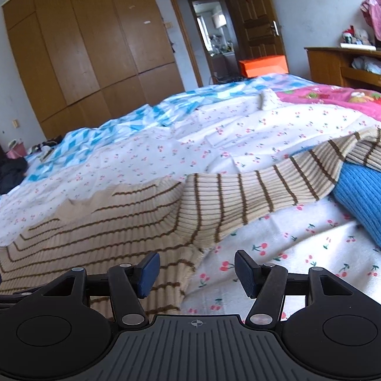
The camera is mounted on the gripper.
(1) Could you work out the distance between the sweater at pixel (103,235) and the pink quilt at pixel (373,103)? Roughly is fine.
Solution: 643 millimetres
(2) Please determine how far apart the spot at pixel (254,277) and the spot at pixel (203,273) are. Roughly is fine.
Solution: 133 millimetres
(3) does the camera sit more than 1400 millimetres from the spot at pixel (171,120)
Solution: no
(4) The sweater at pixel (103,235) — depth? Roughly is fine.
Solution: 297 millimetres
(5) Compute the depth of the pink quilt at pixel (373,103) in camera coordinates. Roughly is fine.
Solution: 363 millimetres
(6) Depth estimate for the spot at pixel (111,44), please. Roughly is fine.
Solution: 1780 millimetres
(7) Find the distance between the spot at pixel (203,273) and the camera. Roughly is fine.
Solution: 213 millimetres
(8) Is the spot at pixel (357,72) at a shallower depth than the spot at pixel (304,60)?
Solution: yes
